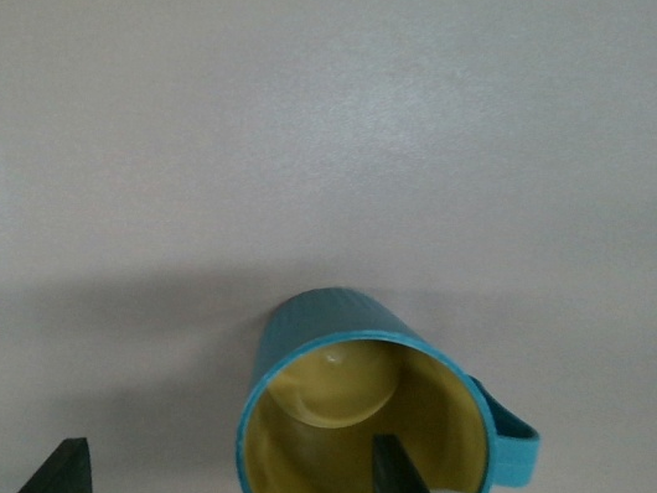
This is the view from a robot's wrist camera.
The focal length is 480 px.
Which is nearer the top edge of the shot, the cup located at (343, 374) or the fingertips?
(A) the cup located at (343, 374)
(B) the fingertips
A
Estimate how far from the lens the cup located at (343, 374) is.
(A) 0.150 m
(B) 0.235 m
B
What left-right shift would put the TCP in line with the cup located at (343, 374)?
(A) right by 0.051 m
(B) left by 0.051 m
A
